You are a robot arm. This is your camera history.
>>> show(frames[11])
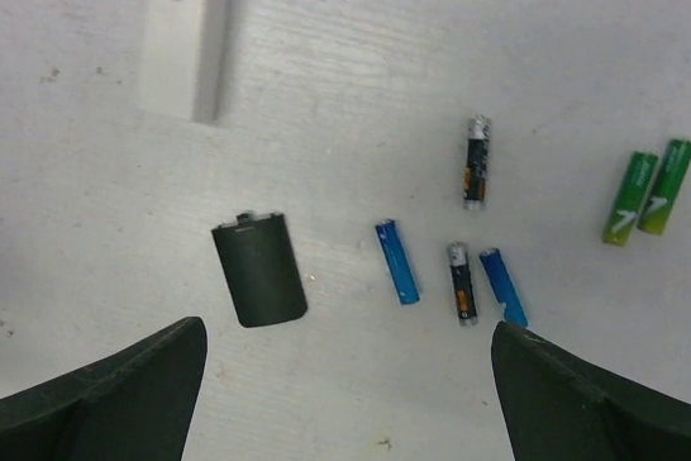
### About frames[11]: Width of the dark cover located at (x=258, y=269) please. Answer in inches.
Something like 1.5 inches.

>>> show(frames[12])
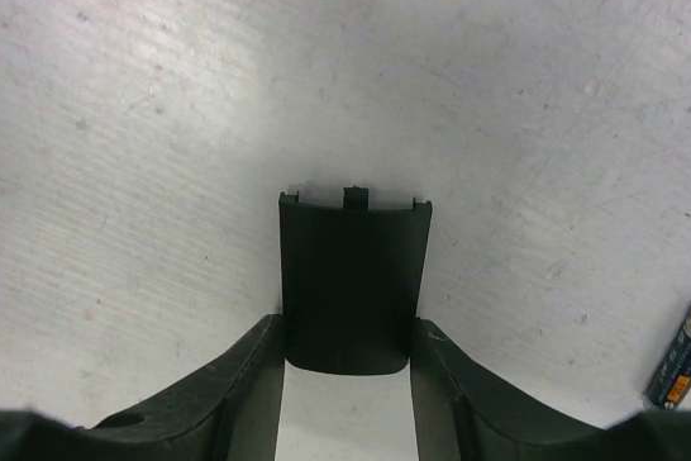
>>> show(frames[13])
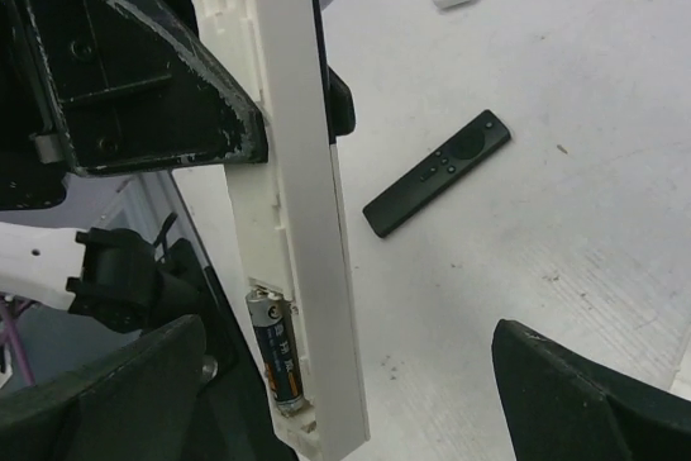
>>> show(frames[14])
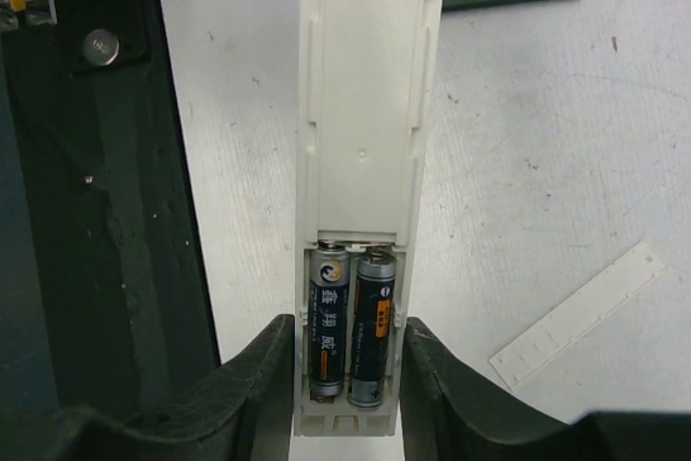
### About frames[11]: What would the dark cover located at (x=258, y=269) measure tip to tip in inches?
I'd put the dark cover located at (x=258, y=269) at 2.3 inches.

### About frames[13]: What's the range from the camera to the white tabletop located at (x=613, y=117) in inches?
Approximately 15.8 inches.

